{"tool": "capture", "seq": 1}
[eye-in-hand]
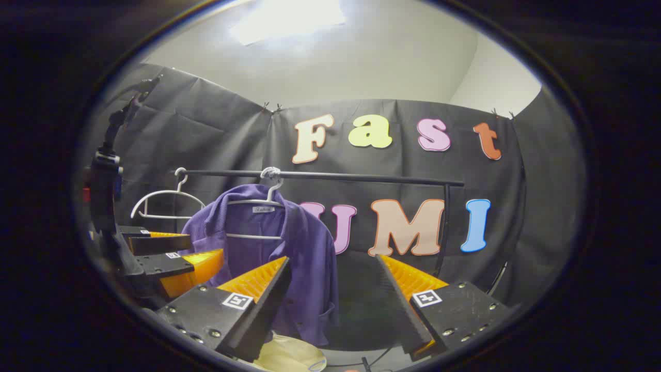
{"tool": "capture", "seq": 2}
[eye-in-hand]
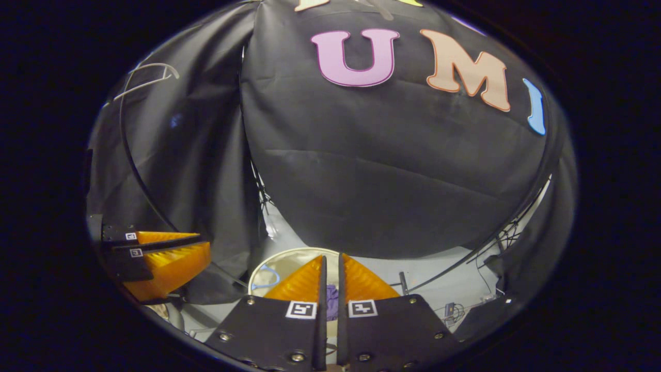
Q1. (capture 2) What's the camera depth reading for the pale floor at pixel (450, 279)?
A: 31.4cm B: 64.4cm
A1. B

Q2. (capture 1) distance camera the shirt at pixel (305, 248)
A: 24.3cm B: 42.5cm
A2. B

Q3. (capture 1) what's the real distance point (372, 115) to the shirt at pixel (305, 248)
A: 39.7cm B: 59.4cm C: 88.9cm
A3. C

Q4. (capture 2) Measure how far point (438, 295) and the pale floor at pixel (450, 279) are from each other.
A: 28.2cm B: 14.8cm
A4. B

